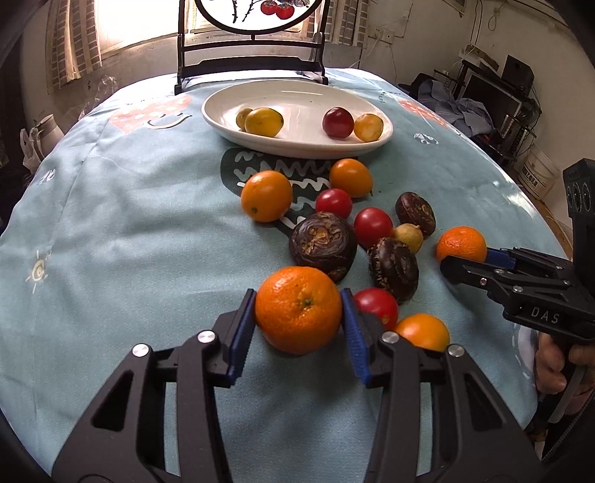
For this photo, is the spot at pixel (376, 408) or the tablecloth near (130, 230) closer to the camera?

The spot at pixel (376, 408)

For this photo, is the spot at pixel (483, 295) or the spot at pixel (412, 84) closer to the camera?

The spot at pixel (483, 295)

For this photo, is the white plate near (298, 147) or the spot at pixel (158, 297) closer to the camera?

The spot at pixel (158, 297)

For this photo, is the spot at pixel (294, 417) or the spot at pixel (347, 278) closer to the camera?

The spot at pixel (294, 417)

